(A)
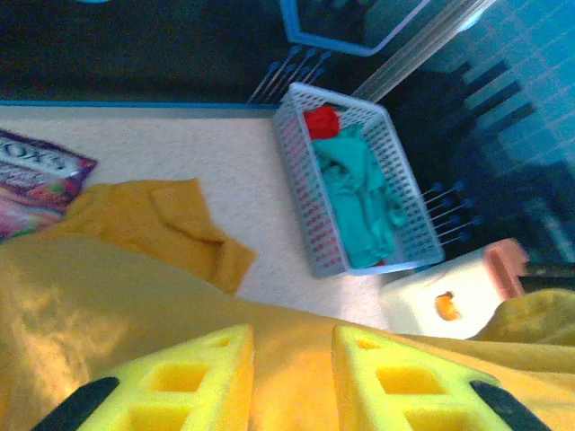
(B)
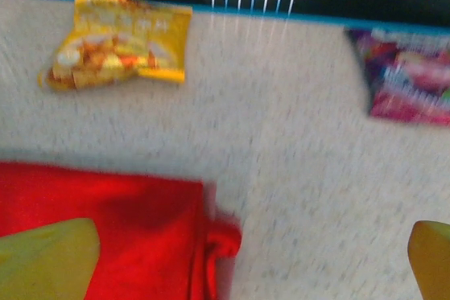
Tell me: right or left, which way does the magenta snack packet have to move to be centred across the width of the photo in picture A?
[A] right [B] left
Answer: [A] right
